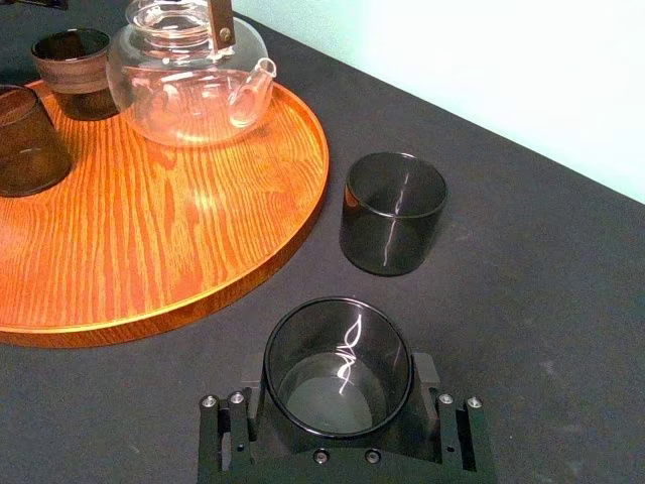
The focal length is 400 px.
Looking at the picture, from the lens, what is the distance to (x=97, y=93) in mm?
359

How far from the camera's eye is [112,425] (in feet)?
0.668

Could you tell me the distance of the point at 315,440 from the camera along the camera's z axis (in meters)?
0.164

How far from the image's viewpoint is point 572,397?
0.221m

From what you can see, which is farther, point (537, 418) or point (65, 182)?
point (65, 182)

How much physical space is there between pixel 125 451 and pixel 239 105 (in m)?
0.254

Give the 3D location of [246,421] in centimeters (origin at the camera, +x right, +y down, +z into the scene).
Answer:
(-2.9, 6.4, 14.6)

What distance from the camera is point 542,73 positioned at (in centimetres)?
34.2

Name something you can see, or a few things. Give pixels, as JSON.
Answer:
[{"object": "smoky glass tumbler", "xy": [338, 344]}]

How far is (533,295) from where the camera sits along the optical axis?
266mm

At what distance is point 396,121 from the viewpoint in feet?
1.320

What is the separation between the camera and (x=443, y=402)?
152 millimetres

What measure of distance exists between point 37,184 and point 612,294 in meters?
0.429

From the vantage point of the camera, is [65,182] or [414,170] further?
[65,182]

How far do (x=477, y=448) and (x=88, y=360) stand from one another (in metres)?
0.209

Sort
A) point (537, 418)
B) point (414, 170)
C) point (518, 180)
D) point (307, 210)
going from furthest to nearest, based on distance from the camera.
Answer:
point (518, 180), point (307, 210), point (414, 170), point (537, 418)

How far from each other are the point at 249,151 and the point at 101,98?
0.149 m

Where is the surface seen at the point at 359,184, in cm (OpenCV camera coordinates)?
(2.4, -4.5, 27.6)
